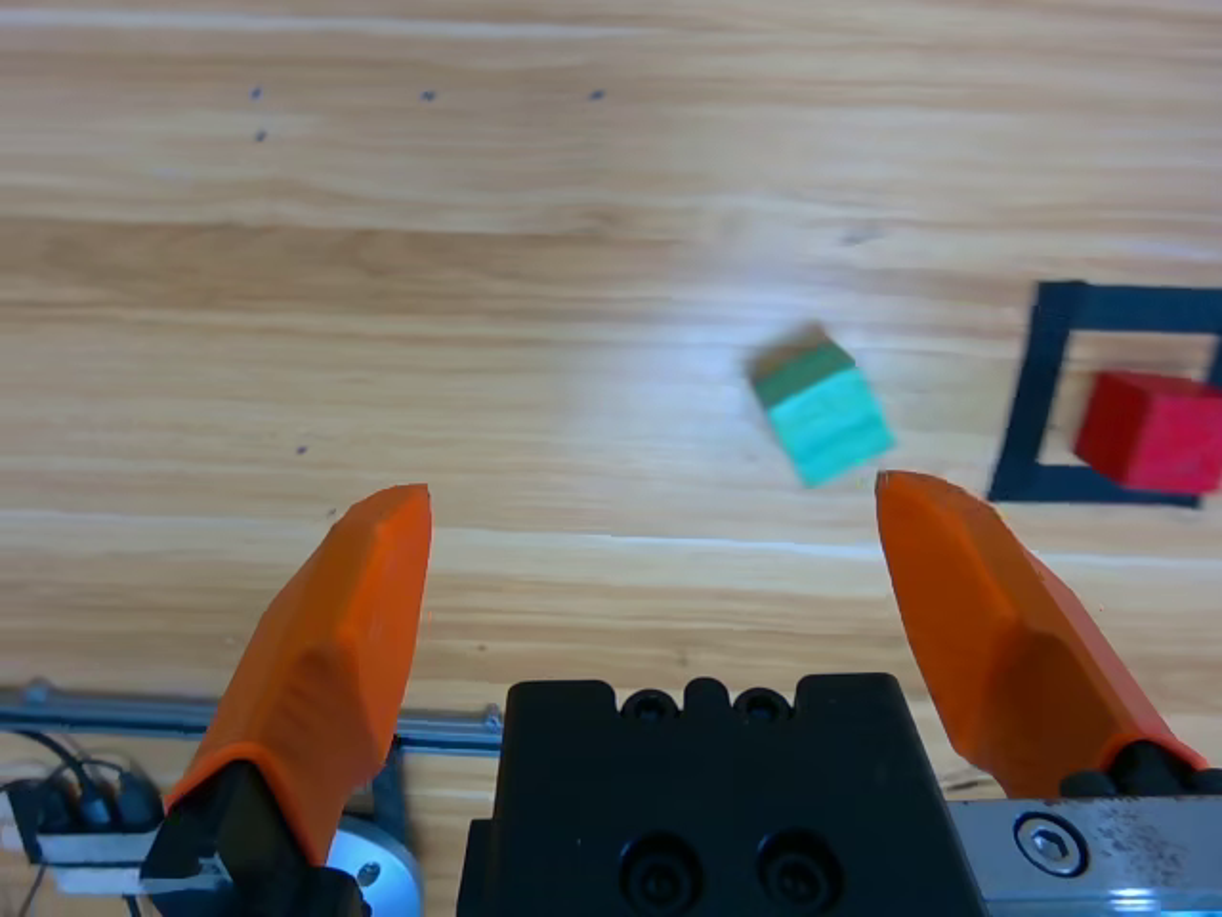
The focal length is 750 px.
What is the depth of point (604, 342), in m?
0.33
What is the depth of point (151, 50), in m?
0.29
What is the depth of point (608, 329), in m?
0.33
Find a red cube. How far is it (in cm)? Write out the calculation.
Pixel: (1152, 430)
Edges: (1145, 490), (1158, 376)
Size in pixels = sqrt((1158 - 1145)**2 + (490 - 376)**2) = 115 px
Real size ~ 4.9 cm
Depth = focal length * real size / size in pixels = 750 * 4.9 / 115 = 32.0 cm
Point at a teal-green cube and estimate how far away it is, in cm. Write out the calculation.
Pixel: (821, 405)
Edges: (796, 357), (851, 466)
Size in pixels = sqrt((851 - 796)**2 + (466 - 357)**2) = 122 px
Real size ~ 5.3 cm
Depth = focal length * real size / size in pixels = 750 * 5.3 / 122 = 32.6 cm
